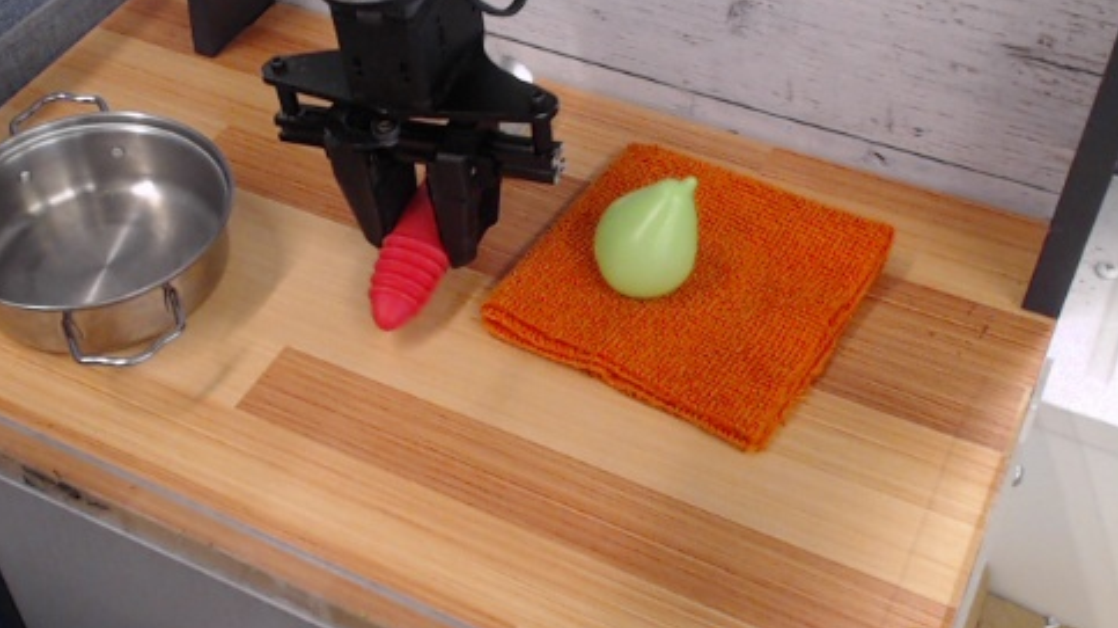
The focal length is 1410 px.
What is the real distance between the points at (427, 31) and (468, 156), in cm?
4.2
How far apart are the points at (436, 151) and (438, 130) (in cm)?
0.7
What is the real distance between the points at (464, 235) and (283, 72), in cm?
7.9
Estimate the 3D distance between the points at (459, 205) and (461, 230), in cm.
1.2
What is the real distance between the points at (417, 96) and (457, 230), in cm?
5.2
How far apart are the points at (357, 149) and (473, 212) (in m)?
0.042
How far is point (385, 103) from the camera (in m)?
0.437
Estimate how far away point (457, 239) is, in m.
0.466
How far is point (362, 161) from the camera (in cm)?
45.6
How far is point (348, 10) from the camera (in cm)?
40.4
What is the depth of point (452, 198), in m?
0.451
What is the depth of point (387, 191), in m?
0.477
